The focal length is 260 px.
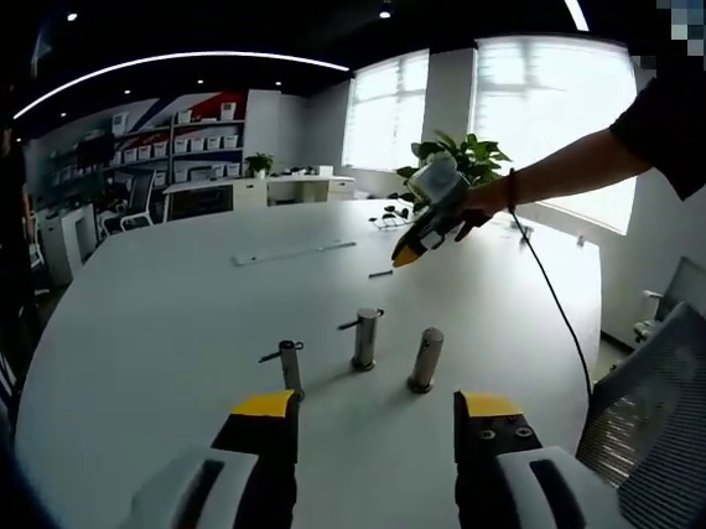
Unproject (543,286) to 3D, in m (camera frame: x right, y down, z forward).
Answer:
(0.436, 0.046, 0.488)

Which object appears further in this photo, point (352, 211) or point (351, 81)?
point (351, 81)

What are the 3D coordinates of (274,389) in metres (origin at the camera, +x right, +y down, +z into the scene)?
(-0.076, 0.116, 0.219)

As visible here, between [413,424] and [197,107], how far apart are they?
6.013m

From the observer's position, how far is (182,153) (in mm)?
3889

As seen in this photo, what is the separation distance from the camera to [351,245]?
2.069 feet

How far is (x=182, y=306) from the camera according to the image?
0.331 m

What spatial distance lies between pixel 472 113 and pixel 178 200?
14.561 ft

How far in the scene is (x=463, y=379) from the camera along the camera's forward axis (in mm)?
240

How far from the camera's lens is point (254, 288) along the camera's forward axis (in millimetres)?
401

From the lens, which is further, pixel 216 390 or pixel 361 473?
pixel 216 390

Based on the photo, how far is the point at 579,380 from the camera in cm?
21.4

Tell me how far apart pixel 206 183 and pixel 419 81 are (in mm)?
2983

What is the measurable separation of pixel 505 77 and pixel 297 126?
14.649 ft

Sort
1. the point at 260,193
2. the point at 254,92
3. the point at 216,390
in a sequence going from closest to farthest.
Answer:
the point at 216,390 → the point at 260,193 → the point at 254,92

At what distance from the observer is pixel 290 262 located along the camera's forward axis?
0.513 meters

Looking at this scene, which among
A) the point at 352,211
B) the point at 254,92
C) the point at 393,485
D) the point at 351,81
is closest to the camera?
the point at 393,485

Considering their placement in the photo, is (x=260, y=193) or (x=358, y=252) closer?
(x=358, y=252)

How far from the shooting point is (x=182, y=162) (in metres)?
4.004

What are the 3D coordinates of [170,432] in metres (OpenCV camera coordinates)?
(-0.161, 0.139, 0.148)

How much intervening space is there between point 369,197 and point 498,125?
6.905 feet

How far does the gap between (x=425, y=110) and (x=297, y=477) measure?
3384 mm

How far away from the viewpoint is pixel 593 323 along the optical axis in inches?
13.19
